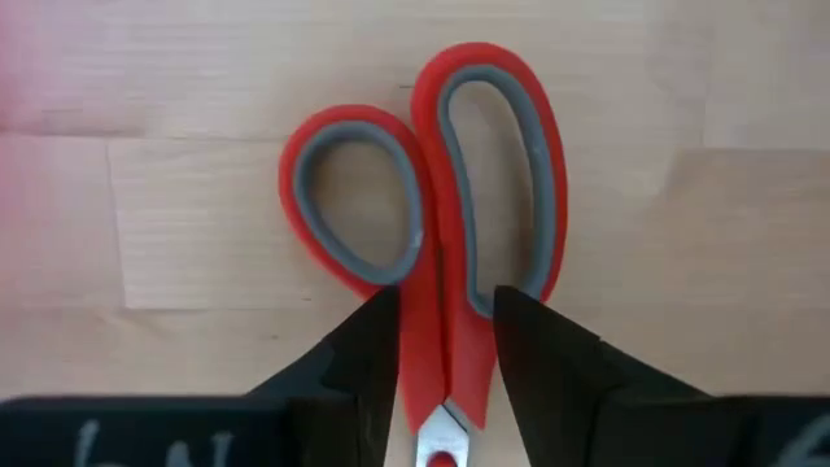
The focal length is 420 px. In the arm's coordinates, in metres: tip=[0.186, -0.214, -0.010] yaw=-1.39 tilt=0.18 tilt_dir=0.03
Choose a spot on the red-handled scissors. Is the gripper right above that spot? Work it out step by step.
Red-handled scissors: at (441, 234)
Spot straight below the gripper: (451, 303)
Error right in the picture ≈ -0.003 m
Error up in the picture ≈ 0.020 m
Picture right, in the arm's axes = (cos(yaw), sin(yaw)) = (cos(-1.39), sin(-1.39)) = (0.180, -0.984)
Picture up, in the arm's axes = (-sin(yaw), cos(yaw)) = (0.984, 0.180)
Move = error right × picture right + error up × picture up = -0.003 × (0.180, -0.984) + 0.020 × (0.984, 0.180) = (0.019, 0.007) m
Target = tip + move = (0.186, -0.214) + (0.019, 0.007) = (0.205, -0.207) m
Distance to move = √(0.019² + 0.007²) = 0.02025 m
Lined up (within 0.02 m)? 0.02025 ≥ 0.02, so no
